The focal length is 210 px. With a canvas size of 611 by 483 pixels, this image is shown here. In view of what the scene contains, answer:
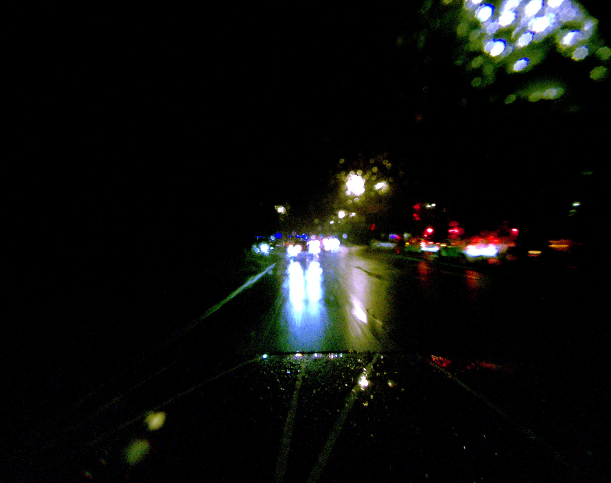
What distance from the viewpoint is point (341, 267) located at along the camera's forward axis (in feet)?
43.6

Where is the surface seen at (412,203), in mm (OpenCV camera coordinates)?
(18757, -7090, 38006)

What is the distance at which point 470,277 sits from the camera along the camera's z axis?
869 centimetres

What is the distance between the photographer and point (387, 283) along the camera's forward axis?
26.3 ft

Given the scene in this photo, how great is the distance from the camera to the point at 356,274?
1033 centimetres

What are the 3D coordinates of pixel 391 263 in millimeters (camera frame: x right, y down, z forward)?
(5677, 1312, 14342)

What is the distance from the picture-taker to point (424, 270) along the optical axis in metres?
10.9

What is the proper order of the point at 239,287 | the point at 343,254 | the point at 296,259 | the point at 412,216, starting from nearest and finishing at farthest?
the point at 239,287, the point at 296,259, the point at 343,254, the point at 412,216

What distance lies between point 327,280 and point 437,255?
42.0ft

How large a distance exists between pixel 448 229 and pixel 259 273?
128ft

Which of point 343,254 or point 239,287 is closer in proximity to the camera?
point 239,287

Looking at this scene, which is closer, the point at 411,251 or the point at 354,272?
the point at 354,272

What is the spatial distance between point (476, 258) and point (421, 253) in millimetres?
7009

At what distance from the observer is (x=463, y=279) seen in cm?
844

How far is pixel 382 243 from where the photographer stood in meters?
43.2

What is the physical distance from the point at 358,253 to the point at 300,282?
1766 centimetres

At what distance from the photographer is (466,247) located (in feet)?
46.7

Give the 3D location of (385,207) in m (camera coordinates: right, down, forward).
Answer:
(10.60, -4.91, 29.06)

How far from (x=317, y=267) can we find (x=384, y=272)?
429 cm

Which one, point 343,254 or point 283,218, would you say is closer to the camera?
point 343,254

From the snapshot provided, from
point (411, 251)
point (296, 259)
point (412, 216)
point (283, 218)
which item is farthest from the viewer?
point (283, 218)

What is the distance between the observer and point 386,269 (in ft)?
37.9

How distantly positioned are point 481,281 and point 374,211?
22113 mm
